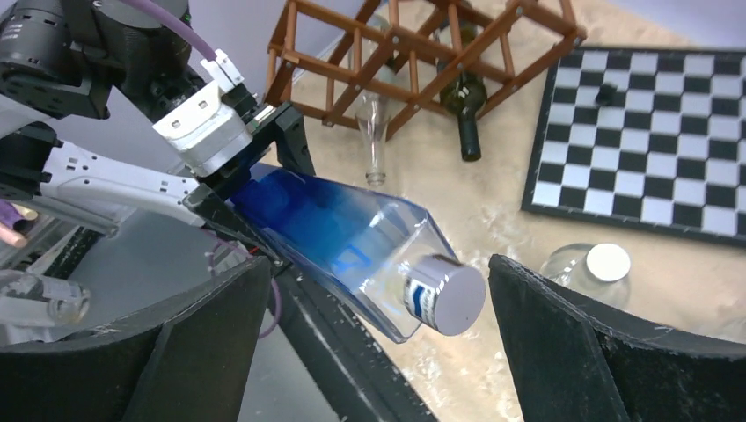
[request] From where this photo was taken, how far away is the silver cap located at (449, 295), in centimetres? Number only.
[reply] 19.2
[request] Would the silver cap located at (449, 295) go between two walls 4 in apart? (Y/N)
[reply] Y
